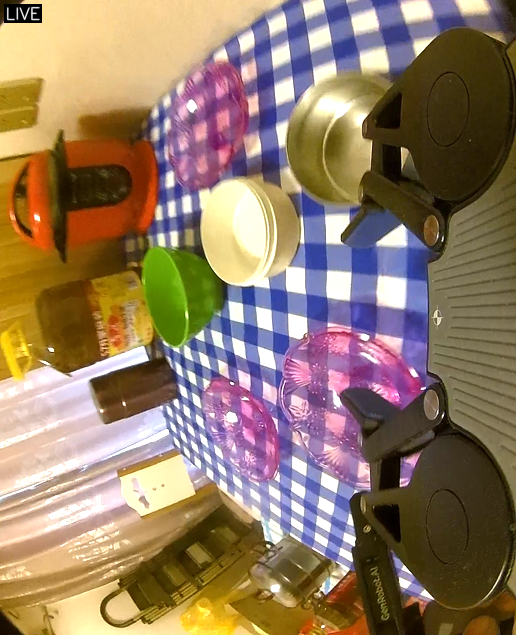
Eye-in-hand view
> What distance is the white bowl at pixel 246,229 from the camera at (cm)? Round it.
35 cm
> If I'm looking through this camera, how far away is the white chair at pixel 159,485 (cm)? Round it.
132 cm
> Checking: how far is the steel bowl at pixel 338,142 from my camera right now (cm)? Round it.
23 cm
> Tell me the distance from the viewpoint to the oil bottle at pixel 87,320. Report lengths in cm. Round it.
45 cm
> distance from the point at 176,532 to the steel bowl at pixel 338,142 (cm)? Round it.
245 cm
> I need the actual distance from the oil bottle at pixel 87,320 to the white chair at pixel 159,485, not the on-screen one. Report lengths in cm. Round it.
127 cm
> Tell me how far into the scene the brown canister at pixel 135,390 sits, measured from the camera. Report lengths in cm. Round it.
58 cm
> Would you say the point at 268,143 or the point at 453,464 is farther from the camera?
the point at 268,143
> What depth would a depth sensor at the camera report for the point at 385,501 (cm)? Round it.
7 cm
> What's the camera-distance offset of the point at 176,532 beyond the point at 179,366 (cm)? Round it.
112 cm
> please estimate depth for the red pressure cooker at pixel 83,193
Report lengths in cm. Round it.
38 cm
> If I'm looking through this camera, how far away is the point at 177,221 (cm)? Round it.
47 cm
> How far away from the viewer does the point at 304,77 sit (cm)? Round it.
23 cm
